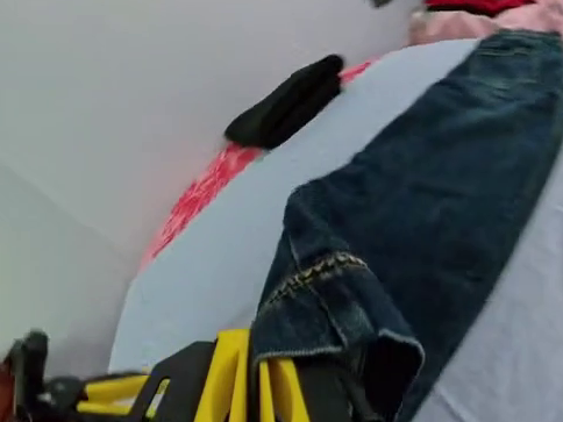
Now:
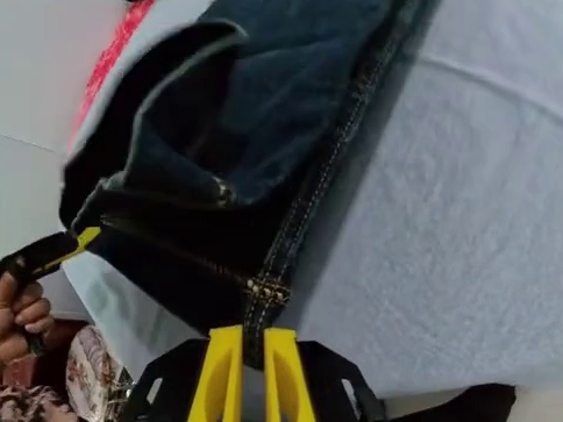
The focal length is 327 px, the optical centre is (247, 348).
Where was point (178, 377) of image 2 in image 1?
on the gripper
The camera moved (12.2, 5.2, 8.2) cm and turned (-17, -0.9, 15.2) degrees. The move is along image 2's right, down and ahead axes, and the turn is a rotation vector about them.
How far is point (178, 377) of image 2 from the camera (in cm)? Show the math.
Same point in image 1: it moves with the camera, so can't triangulate
Estimated depth: about 9.7 cm
